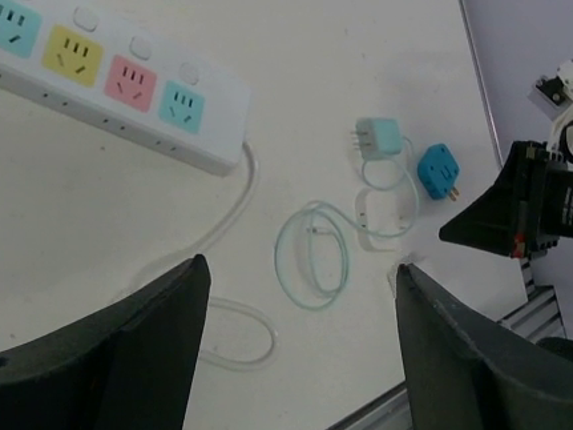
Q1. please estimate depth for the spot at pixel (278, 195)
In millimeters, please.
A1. around 496 millimeters

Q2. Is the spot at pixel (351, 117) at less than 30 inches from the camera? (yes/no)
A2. yes

